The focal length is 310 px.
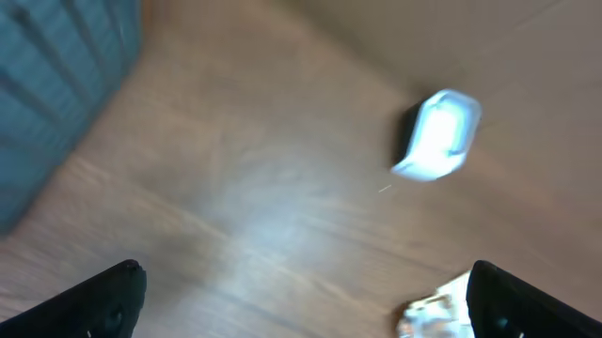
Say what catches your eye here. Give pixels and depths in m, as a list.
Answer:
- pouch (437,317): 0.487 m
- white scanner (437,134): 0.478 m

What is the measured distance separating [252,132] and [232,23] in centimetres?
18.2

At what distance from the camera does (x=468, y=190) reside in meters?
0.57

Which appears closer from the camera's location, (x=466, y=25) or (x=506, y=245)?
(x=466, y=25)

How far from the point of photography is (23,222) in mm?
350

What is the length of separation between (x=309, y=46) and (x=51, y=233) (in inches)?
17.78

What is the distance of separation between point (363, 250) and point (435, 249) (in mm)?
141

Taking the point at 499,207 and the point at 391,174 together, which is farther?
the point at 499,207

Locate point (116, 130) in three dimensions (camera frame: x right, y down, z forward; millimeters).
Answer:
(-247, -53, 400)

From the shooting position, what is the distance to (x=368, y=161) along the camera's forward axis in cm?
51.4

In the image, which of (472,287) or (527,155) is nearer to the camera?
(472,287)

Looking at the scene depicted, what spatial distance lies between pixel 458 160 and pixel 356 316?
0.29 metres

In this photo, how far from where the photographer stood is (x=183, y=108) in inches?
17.09

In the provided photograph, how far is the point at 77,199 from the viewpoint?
0.37 meters

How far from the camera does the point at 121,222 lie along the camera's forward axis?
1.253ft

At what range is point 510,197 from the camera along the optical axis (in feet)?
1.97

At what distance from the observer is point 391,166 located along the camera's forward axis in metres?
0.53

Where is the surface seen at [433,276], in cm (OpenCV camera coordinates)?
(21.9, 18.0, 51.2)
